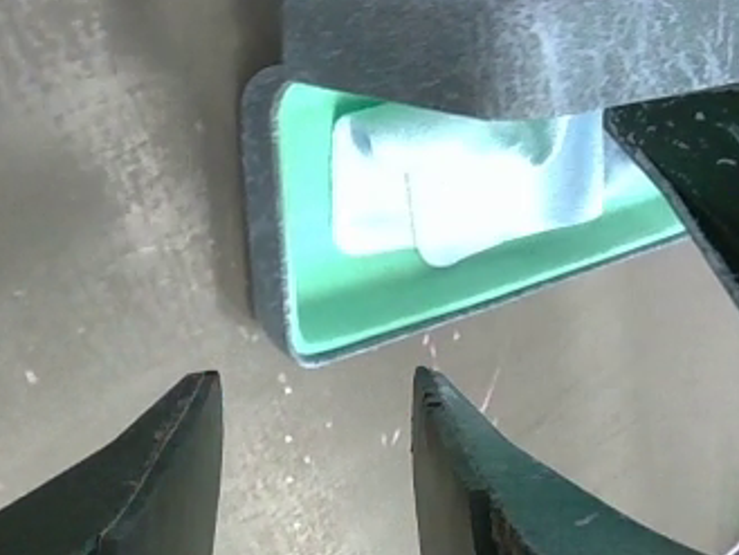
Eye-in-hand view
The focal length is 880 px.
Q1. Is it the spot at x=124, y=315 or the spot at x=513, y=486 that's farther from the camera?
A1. spot at x=124, y=315

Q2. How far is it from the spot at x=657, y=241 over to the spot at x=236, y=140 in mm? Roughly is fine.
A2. 141

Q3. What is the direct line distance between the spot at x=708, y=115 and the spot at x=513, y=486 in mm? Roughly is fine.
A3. 145

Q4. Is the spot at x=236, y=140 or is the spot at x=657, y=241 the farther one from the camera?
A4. spot at x=657, y=241

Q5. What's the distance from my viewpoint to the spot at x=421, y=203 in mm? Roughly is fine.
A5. 217

